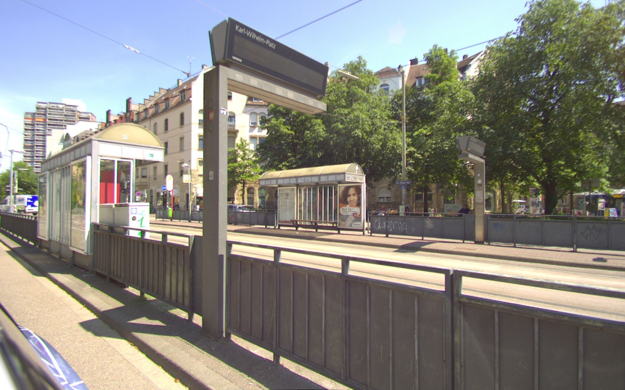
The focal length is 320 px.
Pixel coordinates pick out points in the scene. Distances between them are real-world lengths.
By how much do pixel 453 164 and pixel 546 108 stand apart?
9.08m

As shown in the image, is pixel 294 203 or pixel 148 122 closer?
pixel 294 203

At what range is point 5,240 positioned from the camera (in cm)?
1258

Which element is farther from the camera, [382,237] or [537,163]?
[537,163]

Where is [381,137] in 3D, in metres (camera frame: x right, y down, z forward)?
(5.48, -4.08, 24.26)

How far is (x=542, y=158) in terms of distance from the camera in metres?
18.7

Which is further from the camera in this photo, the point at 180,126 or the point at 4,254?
the point at 180,126

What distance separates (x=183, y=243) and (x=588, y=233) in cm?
1259

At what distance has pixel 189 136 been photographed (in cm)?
4419

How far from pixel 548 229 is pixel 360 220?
6253 millimetres

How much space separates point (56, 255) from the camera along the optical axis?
856 centimetres

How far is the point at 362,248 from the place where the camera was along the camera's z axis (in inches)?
425

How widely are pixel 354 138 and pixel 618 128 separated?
15.3 metres

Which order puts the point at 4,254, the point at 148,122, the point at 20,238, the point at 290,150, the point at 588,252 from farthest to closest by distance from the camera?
the point at 148,122 → the point at 290,150 → the point at 20,238 → the point at 4,254 → the point at 588,252

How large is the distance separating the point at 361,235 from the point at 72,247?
1009 centimetres

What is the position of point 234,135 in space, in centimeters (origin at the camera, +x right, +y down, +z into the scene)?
(-1019, -802, 4554)

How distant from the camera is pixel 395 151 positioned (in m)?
23.5

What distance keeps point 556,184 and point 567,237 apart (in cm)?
1330

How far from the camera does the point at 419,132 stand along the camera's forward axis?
23.9 meters

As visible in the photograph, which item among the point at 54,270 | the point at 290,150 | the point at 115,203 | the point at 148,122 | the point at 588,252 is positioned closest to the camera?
the point at 115,203

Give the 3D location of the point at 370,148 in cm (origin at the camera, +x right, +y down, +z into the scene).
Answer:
(446, -316, 2311)

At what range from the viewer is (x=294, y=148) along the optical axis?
2963 centimetres

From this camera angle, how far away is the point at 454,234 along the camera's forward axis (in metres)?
11.0
